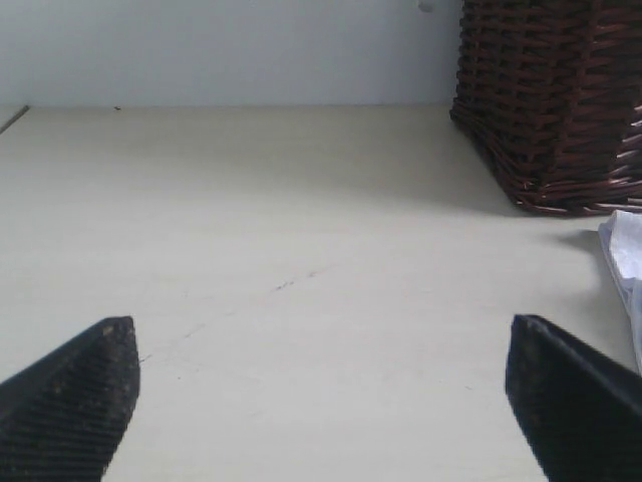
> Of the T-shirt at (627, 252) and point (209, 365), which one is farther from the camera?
the T-shirt at (627, 252)
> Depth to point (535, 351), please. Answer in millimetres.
106 mm
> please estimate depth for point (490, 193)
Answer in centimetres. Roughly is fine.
48 cm
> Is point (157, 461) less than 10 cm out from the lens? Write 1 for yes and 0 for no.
0
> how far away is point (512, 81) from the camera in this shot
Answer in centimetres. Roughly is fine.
45 cm
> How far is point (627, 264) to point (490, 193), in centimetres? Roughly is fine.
13 cm
